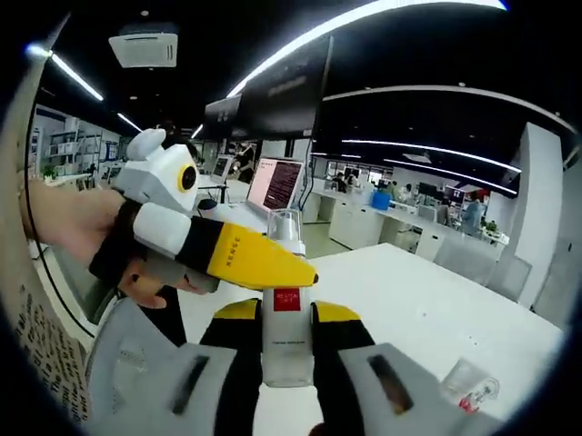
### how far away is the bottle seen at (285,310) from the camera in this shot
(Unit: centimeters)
9.7 centimeters.

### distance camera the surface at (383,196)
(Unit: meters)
2.675 meters.

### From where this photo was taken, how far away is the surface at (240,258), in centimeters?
8.7 centimeters.

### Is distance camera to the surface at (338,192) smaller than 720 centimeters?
Yes.

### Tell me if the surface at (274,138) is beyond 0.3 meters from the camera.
Yes.

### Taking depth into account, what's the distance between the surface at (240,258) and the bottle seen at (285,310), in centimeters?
3.9 centimeters.

